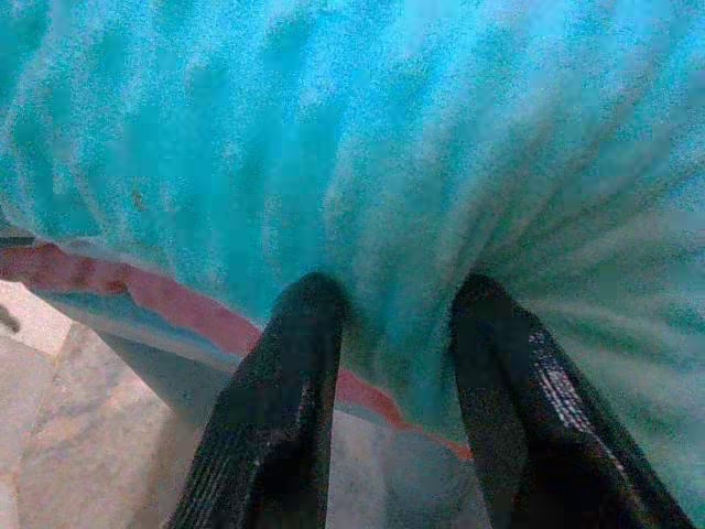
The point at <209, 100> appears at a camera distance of 9.0 centimetres.
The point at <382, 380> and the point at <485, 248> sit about 4.0 centimetres from each other.
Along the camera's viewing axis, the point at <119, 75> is 9.4 centimetres out.
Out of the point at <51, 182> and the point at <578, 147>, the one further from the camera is the point at <51, 182>.
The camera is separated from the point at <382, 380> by 10.5 centimetres.
